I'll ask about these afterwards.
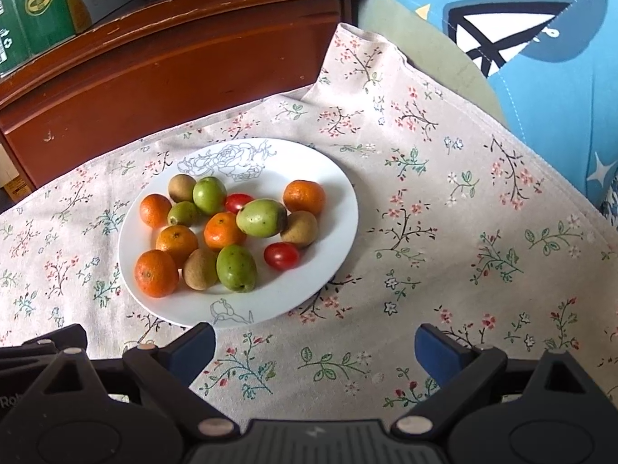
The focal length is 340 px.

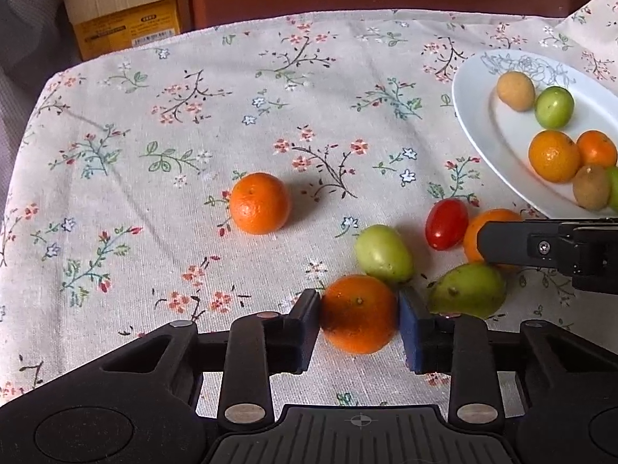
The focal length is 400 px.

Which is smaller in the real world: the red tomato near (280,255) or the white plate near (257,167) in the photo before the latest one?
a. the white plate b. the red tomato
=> b.
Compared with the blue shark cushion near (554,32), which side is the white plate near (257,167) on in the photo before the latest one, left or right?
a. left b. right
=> a.
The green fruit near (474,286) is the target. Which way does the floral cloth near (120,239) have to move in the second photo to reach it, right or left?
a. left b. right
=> b.
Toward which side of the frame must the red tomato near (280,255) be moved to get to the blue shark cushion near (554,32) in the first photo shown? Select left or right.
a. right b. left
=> a.
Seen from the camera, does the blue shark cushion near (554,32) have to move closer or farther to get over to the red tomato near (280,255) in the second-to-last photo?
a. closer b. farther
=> b.
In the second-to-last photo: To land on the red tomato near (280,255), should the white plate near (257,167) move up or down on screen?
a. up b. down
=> b.
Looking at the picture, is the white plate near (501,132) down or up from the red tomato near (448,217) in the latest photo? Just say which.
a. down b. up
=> b.
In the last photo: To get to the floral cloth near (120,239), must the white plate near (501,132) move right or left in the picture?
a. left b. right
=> a.
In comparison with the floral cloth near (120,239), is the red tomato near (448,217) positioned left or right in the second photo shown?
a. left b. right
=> b.
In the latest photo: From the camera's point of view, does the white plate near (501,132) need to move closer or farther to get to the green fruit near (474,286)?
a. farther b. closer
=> b.
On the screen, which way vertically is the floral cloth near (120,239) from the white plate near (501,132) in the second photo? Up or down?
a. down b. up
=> a.
